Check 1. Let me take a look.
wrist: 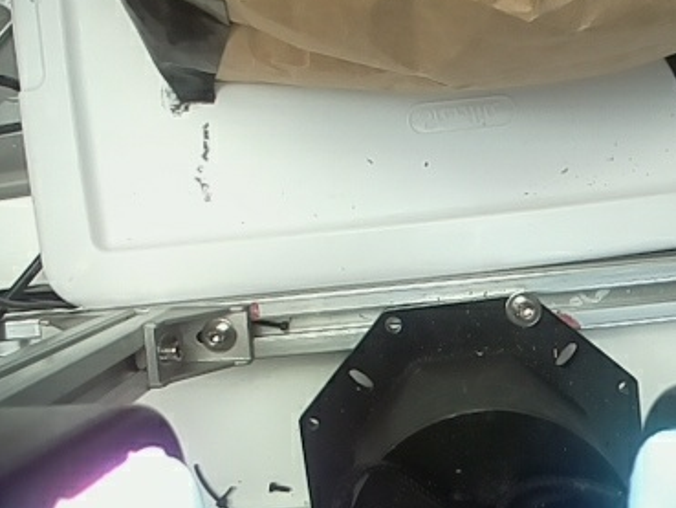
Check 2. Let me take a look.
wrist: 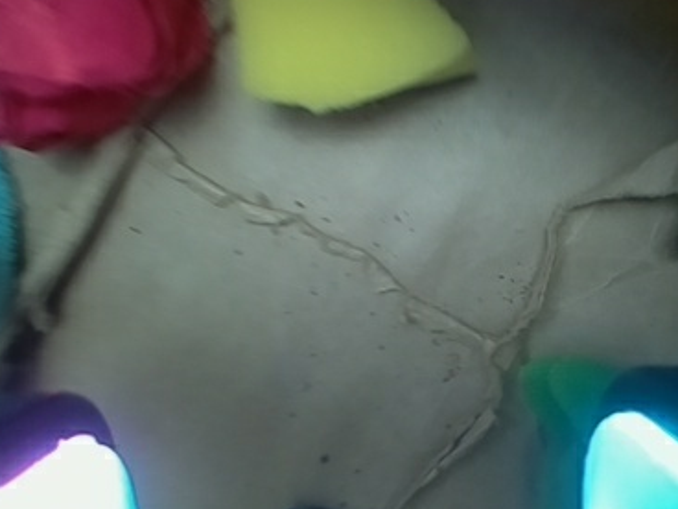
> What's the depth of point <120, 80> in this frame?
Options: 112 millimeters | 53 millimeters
112 millimeters
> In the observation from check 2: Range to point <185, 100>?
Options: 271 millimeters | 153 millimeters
153 millimeters
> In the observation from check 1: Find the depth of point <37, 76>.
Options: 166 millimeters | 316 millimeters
316 millimeters
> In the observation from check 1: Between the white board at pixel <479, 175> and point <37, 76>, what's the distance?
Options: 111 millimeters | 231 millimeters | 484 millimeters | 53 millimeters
231 millimeters
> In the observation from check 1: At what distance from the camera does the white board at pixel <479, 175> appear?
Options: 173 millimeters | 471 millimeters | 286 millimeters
286 millimeters
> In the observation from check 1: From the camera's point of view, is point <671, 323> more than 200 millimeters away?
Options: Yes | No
Yes
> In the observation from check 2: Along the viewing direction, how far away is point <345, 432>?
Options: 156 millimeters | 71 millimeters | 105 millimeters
156 millimeters
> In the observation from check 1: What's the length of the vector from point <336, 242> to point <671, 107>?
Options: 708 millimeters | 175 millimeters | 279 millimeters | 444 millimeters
175 millimeters
